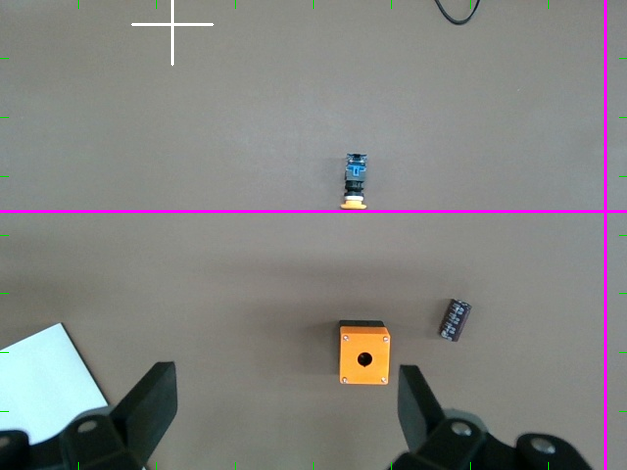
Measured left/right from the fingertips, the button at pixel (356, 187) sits 7.4 cm to the right.
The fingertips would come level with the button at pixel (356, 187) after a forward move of 40.7 cm.
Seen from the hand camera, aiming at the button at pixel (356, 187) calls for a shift up.
